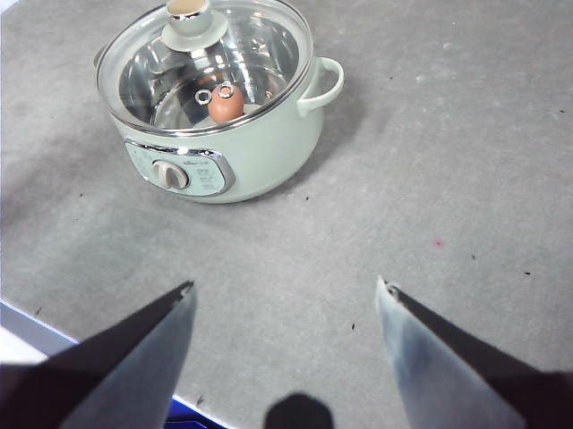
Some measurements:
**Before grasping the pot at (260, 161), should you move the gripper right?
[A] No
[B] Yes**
A

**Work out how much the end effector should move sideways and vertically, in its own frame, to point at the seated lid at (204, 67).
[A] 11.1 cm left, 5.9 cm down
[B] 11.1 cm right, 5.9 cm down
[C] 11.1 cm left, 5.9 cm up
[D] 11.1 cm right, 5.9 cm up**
C

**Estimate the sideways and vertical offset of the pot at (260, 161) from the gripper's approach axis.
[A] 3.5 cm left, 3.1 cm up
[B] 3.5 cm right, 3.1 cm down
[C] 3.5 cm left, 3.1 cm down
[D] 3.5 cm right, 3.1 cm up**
C

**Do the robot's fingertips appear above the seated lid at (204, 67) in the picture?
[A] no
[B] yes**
A

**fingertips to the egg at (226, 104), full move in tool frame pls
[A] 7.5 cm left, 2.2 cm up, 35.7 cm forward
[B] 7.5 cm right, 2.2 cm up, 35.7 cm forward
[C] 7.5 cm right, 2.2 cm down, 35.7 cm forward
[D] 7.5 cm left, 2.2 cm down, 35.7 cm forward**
A

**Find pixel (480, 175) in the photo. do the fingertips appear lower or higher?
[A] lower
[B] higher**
A

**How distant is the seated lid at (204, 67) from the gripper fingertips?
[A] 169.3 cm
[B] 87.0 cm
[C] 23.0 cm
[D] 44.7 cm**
D

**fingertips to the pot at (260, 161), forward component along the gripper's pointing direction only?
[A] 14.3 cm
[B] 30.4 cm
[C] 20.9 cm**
B

